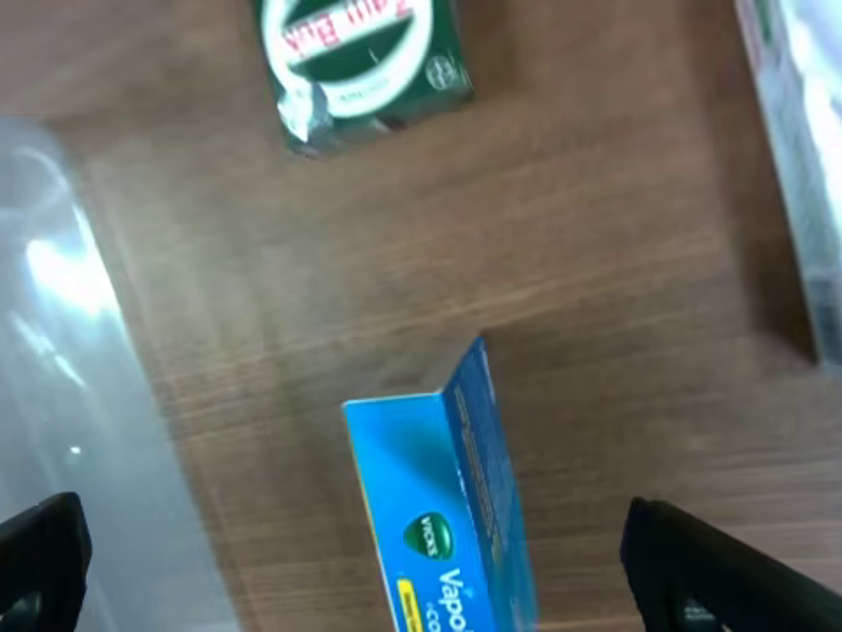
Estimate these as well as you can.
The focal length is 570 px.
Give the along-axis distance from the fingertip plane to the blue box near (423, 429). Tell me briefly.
3.8 centimeters ahead.
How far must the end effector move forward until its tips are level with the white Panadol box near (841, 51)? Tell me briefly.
8.8 centimeters ahead.
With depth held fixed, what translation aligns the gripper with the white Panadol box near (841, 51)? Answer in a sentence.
It needs 12.0 centimeters to the right and 7.2 centimeters up.
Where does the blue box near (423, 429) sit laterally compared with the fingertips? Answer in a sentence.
My estimate is 1.2 centimeters to the right.
